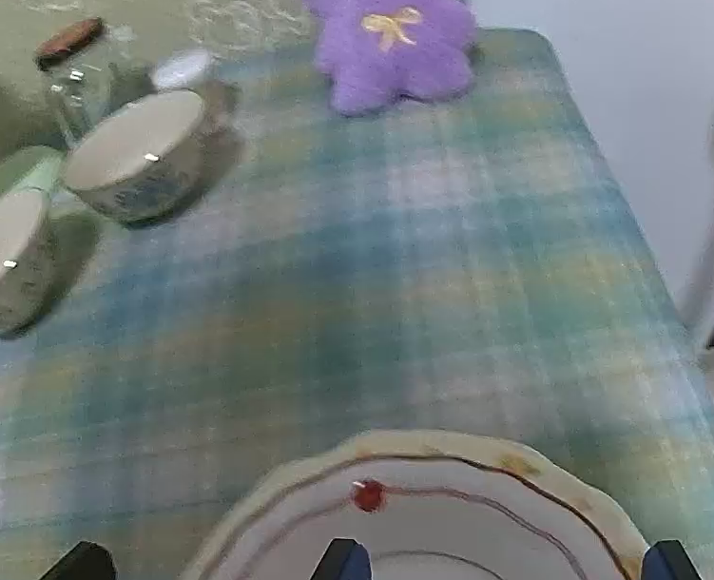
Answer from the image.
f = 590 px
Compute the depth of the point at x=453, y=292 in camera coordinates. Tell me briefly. 34.0 cm from the camera.
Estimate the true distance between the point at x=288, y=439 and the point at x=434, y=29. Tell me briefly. Roughly 34.5 cm in a straight line.
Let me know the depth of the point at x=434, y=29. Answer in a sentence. It's roughly 45.4 cm from the lens.
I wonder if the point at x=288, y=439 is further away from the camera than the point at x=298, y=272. no
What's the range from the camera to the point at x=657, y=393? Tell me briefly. Maybe 26.7 cm.
